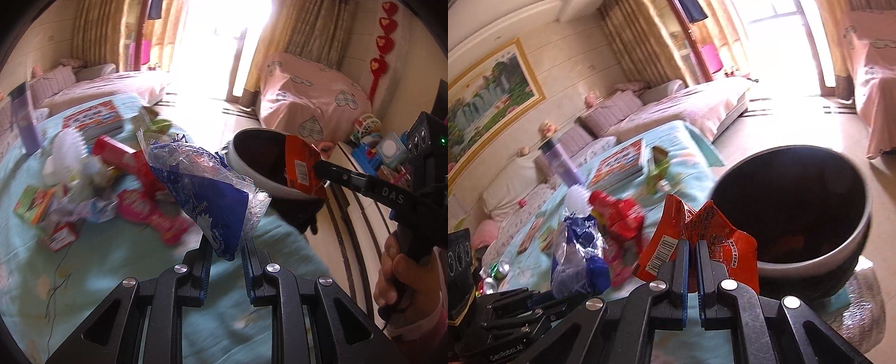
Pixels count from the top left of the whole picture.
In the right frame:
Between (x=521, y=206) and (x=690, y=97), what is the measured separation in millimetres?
1714

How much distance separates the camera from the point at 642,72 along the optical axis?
2379 millimetres

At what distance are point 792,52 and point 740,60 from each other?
85.0cm

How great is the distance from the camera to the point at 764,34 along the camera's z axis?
2123 mm

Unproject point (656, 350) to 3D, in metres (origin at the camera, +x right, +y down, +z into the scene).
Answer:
(-0.017, 0.146, 0.134)

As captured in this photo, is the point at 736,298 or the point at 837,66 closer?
the point at 736,298

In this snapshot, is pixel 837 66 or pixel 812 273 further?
pixel 837 66

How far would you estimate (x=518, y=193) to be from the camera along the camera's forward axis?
5.304 ft

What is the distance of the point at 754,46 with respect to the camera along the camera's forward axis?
2.326 metres

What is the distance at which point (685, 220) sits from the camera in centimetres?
12.0

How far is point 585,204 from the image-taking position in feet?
1.085

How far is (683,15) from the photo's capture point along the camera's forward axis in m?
1.752

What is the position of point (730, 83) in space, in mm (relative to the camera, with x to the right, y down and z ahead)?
(491, -875, 1604)

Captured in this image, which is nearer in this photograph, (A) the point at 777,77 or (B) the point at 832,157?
(B) the point at 832,157

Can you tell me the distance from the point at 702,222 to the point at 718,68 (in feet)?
10.505

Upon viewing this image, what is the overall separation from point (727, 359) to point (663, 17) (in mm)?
2836

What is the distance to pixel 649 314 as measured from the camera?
0.200ft

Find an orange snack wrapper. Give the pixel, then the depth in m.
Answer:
(718, 236), 0.117 m

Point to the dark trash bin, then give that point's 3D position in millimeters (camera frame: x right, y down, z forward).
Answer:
[861, 230], at (149, 37, 106)
